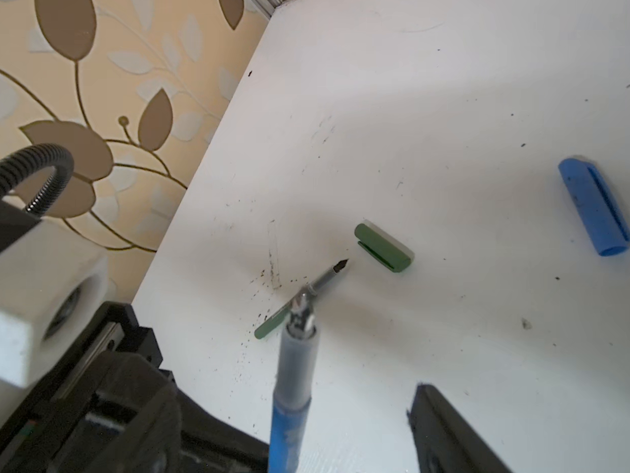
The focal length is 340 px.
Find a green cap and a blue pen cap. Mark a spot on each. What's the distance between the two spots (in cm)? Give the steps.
Green cap: at (384, 248), depth ≈ 27.6 cm
Blue pen cap: at (595, 205), depth ≈ 19.0 cm
Difference in the image plane ≈ 10.1 cm
Depth difference = 27.6 − 19.0 = 8.6 cm
Straight-line distance = √(difference in the image plane² + depth difference²) = √(10.1² + 8.6²) = 13.3 cm
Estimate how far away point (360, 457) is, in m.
0.235
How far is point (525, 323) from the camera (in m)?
0.200
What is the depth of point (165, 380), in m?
0.147
